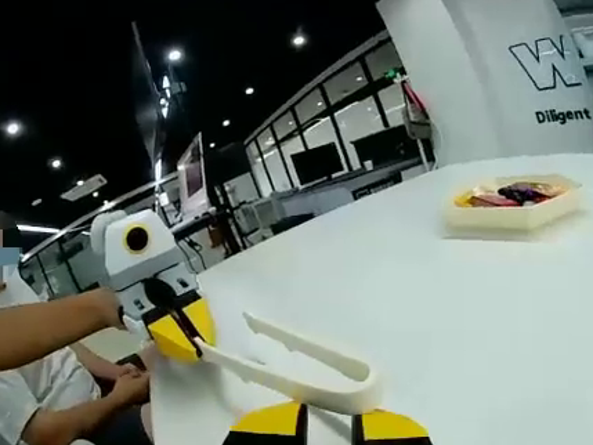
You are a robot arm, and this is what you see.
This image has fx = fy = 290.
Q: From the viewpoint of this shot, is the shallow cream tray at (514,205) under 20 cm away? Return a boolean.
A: false
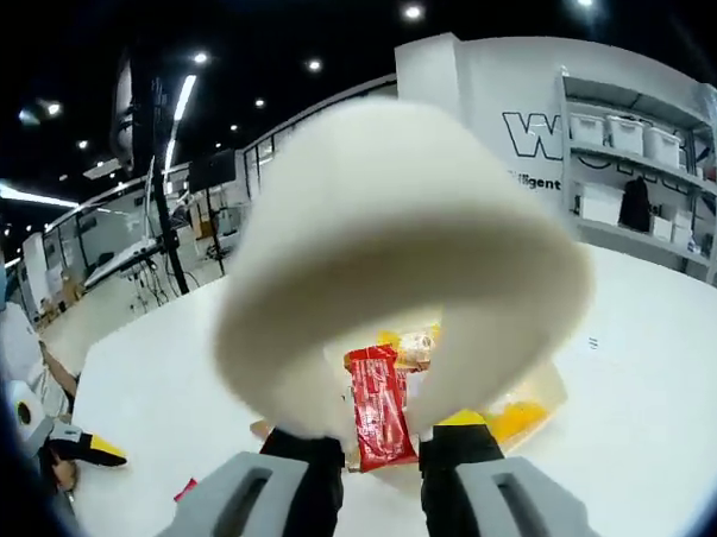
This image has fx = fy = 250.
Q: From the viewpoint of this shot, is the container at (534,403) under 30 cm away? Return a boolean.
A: true
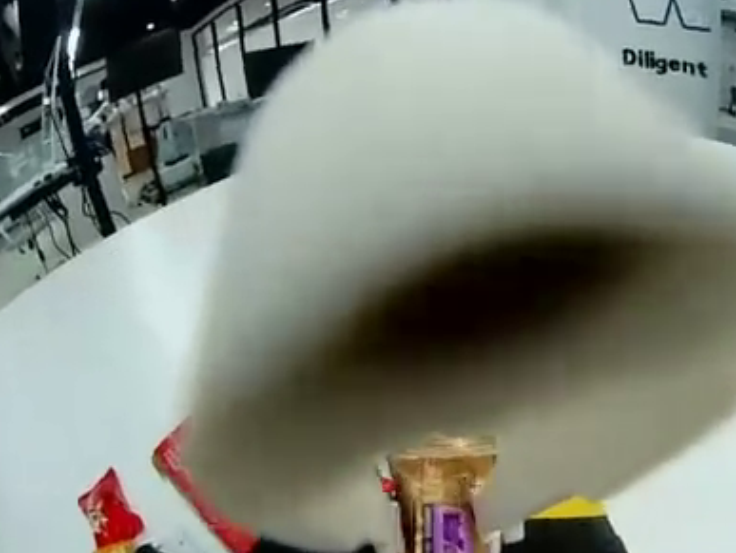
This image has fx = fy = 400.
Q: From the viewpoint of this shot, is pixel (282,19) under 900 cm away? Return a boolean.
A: true
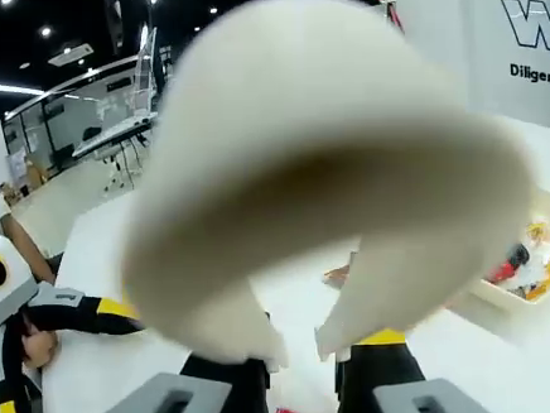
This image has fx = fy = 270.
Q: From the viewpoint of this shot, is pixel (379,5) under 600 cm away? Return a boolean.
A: true
